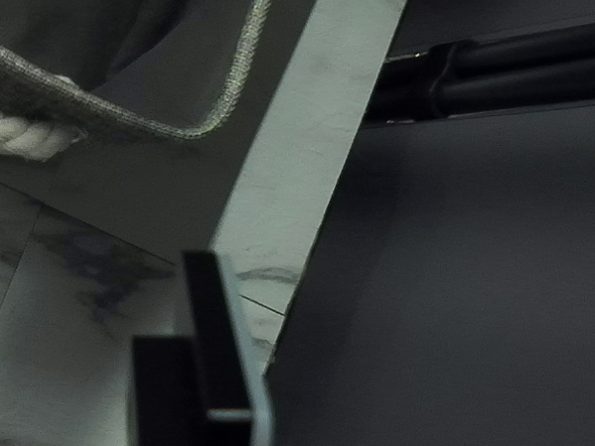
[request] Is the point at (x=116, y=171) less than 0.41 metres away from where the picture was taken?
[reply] No
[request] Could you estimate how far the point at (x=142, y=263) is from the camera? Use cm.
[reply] 53.9 centimetres
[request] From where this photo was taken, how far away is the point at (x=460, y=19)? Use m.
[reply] 0.642 metres
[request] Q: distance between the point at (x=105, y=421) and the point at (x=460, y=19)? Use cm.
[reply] 31.0 centimetres
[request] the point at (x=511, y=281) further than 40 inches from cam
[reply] No
